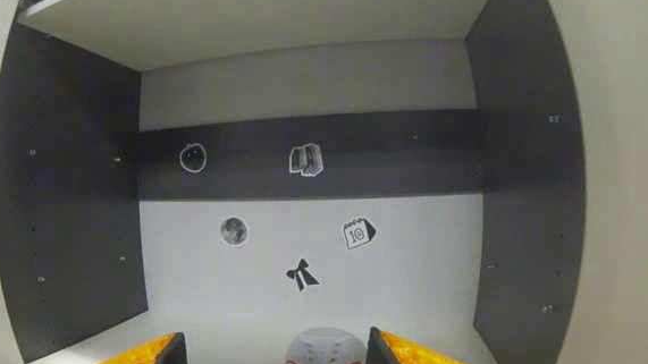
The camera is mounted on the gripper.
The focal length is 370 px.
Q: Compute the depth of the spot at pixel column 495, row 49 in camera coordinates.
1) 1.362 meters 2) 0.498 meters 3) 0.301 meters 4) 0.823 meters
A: 3) 0.301 meters
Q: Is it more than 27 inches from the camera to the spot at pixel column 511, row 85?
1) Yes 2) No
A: 2) No
